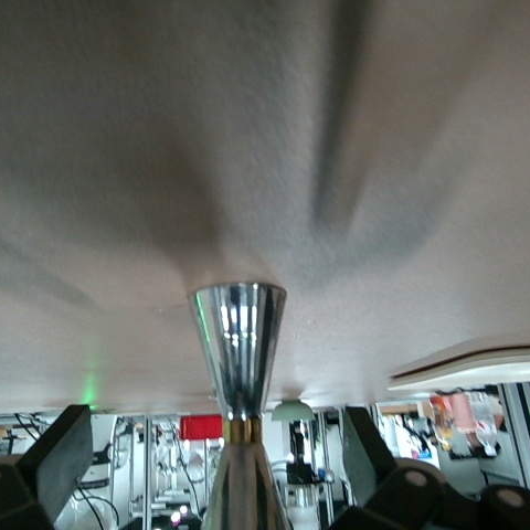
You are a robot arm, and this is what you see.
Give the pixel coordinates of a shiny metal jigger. (x=239, y=336)
